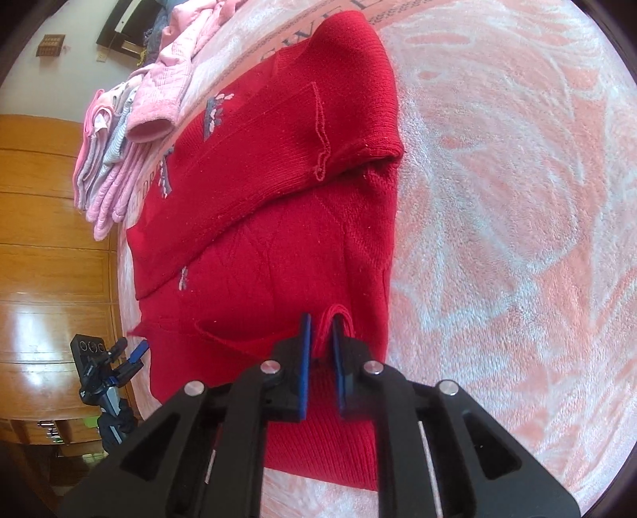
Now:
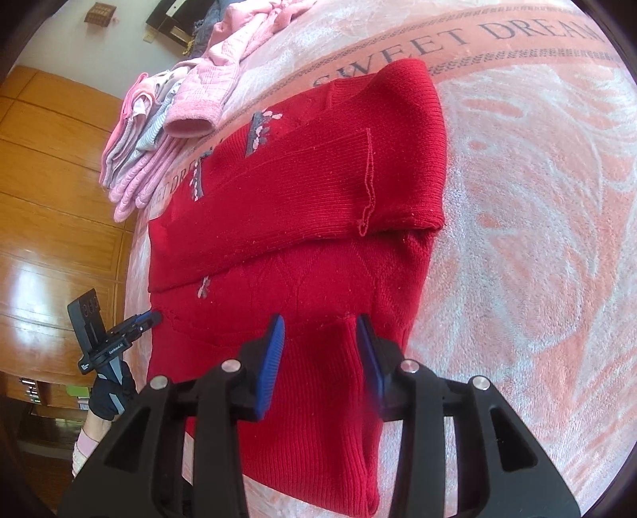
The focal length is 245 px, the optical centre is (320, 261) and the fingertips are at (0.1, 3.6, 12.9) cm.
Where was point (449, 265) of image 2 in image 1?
[419, 193]
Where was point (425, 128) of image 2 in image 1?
[369, 67]
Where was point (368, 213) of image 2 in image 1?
[324, 159]
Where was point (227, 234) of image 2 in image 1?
[195, 217]
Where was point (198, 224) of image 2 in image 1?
[170, 218]
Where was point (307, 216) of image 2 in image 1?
[265, 177]
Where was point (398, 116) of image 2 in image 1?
[341, 64]
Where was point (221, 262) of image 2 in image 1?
[194, 247]
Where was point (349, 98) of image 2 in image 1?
[293, 61]
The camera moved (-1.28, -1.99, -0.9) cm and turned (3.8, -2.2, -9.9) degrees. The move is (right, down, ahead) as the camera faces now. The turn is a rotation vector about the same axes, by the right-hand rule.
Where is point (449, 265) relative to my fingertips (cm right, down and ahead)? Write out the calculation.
Same point in image 1: (419, 193)
Lens distortion: too large to triangulate
Depth by eye: about 12.4 cm
Right of the camera: about 7.3 cm
Down from the camera: about 0.2 cm
From the fingertips = (right, down, depth) - fingertips = (7.3, 0.2, 12.4) - (0.1, 3.6, 12.9) = (7.2, -3.4, -0.5) cm
Would closing now pinch that exact spot? no
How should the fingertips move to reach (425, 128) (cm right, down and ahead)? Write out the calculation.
Same point in image 1: (369, 67)
Lens distortion: too large to triangulate
Depth by eye: about 12.9 cm
Right of the camera: about 6.7 cm
Down from the camera: about -8.5 cm
From the fingertips = (right, down, depth) - fingertips = (6.7, -8.5, 12.9) - (0.1, 3.6, 12.9) = (6.6, -12.1, 0.0) cm
Would closing now pinch that exact spot? no
